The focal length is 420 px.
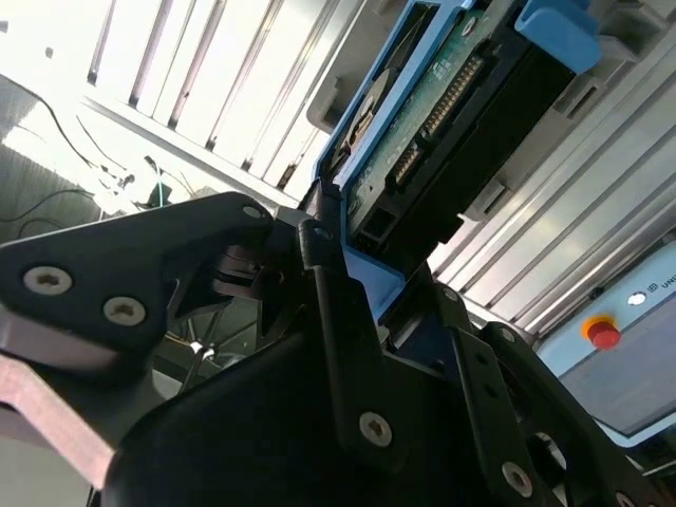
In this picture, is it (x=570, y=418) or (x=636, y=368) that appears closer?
(x=570, y=418)

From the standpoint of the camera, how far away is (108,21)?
0.362m

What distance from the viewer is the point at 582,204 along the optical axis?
0.424m

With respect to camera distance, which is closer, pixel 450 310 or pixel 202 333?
pixel 450 310

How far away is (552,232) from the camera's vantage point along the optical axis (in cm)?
44.3

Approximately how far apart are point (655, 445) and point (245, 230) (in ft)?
7.462

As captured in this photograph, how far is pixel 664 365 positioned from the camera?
489 millimetres

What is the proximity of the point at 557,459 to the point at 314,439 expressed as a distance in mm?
65

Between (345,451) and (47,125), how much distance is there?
5.142ft

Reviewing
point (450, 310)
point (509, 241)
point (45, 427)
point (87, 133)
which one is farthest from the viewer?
point (87, 133)

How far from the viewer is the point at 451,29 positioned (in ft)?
0.441

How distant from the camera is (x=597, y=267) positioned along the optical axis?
462 mm

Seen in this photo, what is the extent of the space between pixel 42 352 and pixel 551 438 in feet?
0.345

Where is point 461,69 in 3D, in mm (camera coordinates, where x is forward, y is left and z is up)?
(112, -34, 49)

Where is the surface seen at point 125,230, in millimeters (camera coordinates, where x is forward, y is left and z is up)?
(83, 42, 4)

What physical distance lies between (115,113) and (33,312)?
1.347 feet

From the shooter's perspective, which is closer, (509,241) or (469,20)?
(469,20)

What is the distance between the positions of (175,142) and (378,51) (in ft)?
0.698

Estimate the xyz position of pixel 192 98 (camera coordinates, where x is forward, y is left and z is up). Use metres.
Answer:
(0.392, 0.135, 0.144)

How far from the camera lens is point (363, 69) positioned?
362mm

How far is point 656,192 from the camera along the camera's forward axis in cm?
41.3

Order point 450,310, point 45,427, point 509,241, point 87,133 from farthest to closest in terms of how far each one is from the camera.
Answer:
point 87,133, point 509,241, point 450,310, point 45,427

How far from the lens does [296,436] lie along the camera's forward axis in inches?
2.57
